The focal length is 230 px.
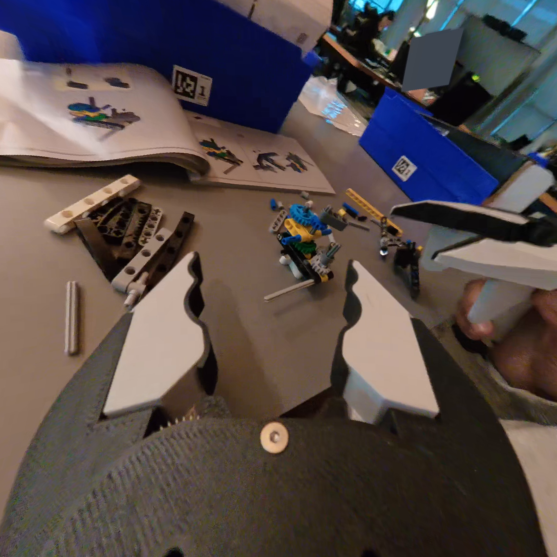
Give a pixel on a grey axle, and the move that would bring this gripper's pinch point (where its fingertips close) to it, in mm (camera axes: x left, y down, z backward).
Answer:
[71, 316], offset (102, 33, 37)

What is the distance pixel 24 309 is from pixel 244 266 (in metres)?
0.123

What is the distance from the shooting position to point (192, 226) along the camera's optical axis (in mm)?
186

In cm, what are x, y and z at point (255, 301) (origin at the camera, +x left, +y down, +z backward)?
(1.7, 1.7, -17.2)

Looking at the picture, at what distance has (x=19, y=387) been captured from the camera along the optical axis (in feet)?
0.321

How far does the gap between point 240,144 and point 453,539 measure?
33.1cm

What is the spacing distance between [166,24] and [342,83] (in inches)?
205.59

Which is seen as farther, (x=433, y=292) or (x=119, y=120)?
(x=433, y=292)

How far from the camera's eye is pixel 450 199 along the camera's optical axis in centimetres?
40.1

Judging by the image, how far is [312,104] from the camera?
0.528 metres

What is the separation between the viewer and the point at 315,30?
253 mm

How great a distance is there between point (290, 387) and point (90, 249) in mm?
142

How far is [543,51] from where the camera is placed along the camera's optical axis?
4245mm

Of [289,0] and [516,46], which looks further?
[516,46]

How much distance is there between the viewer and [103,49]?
0.206m

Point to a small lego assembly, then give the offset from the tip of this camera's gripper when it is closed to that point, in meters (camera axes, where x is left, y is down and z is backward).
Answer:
[307, 241], offset (-0.023, -0.015, -0.035)

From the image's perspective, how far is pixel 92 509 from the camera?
0.041 m

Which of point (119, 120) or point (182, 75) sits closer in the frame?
point (119, 120)

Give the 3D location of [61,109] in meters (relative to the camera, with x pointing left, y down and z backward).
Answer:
(0.166, -0.129, -0.178)
